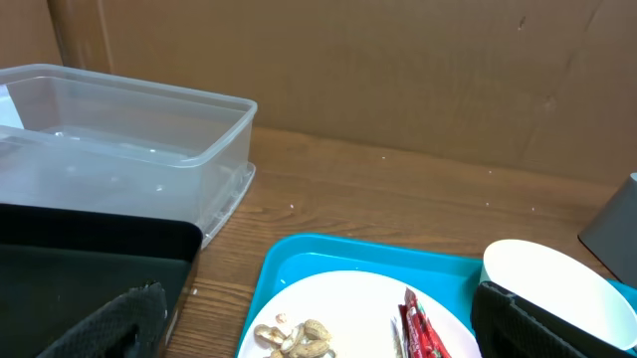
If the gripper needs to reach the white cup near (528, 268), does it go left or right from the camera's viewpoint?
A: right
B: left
A
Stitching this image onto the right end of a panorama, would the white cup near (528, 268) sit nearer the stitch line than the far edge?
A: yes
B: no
B
